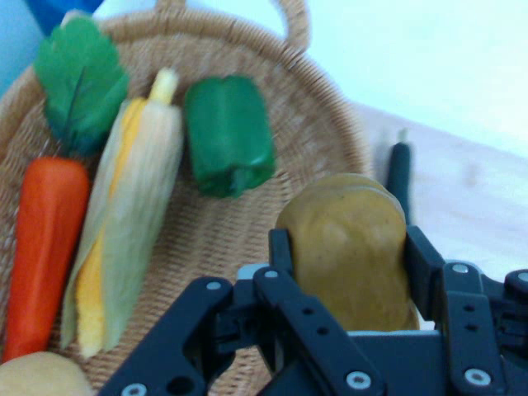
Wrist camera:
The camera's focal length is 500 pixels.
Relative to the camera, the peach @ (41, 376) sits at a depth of 0.312 m.
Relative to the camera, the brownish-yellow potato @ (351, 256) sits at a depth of 0.172 m.
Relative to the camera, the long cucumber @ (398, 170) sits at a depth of 0.411 m.
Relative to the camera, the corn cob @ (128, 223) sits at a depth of 0.346 m.
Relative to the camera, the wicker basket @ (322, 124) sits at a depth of 0.386 m.
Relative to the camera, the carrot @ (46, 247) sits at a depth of 0.341 m.
